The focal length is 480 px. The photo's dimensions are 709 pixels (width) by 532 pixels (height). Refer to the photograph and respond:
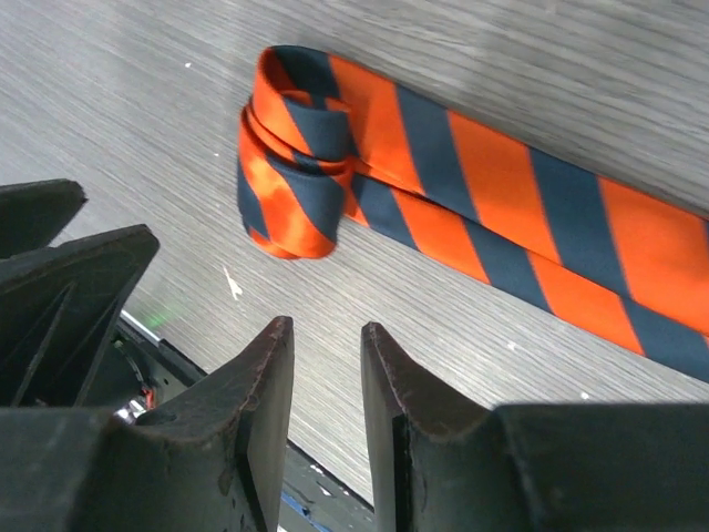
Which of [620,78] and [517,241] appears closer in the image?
[620,78]

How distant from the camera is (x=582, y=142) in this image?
16.1 cm

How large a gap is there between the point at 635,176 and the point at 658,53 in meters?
0.036

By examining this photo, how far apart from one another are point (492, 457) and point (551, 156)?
5.58 inches

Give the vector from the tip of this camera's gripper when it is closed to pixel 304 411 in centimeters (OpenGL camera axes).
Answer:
(-2.4, -7.6, -16.3)

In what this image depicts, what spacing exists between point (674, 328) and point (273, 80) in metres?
0.167

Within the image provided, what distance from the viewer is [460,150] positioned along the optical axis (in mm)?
173

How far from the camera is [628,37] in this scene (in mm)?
143

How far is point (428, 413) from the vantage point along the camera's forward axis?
76 millimetres

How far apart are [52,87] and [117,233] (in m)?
0.199

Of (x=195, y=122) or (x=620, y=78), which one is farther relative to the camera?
(x=195, y=122)

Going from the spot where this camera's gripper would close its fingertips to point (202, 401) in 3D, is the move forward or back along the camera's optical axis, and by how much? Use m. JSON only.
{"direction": "back", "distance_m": 0.068}

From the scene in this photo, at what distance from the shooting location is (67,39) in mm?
277

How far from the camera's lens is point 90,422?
0.107ft

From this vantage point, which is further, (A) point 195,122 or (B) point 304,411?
(B) point 304,411

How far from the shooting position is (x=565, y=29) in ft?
0.492

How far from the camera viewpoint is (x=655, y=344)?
169 millimetres

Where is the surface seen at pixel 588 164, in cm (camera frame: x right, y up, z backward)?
(7.8, 3.4, -16.3)

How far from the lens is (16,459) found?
30 mm

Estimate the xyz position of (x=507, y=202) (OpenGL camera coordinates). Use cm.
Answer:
(5.4, 2.2, -17.1)

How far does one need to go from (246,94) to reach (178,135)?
2.34 inches

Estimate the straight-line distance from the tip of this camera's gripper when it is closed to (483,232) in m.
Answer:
0.077

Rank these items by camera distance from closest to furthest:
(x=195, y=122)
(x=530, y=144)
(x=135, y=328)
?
(x=530, y=144) < (x=195, y=122) < (x=135, y=328)

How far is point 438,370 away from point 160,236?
200 mm

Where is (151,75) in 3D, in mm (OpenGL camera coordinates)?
(-109, 102, -253)

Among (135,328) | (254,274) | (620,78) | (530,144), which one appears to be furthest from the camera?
(135,328)

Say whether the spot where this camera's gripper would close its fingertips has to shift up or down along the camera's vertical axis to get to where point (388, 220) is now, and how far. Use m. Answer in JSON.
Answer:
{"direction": "up", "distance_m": 0.040}
